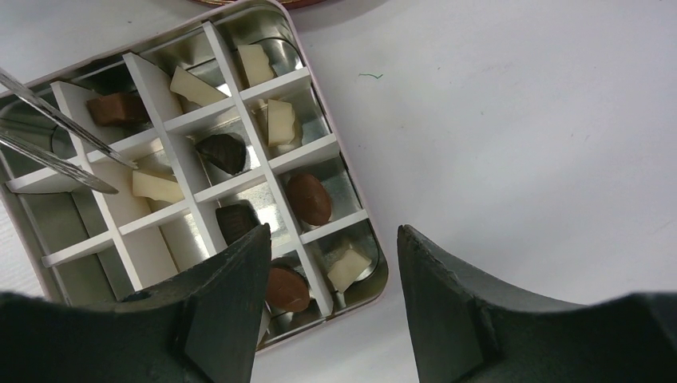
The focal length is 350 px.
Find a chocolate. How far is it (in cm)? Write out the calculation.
Pixel: (219, 148)
Edges: (204, 139), (244, 163)
Span in pixels = √((244 − 204)² + (163 − 139)²) = 47 px
Actual span ≈ 2.8 cm
Depth = focal length × actual span / span in pixels = 350 × 2.8 / 47 = 20.9 cm
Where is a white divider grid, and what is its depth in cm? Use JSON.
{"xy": [132, 234], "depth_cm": 19.5}
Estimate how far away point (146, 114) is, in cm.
21.2
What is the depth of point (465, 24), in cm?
24.3
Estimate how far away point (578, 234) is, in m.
0.25
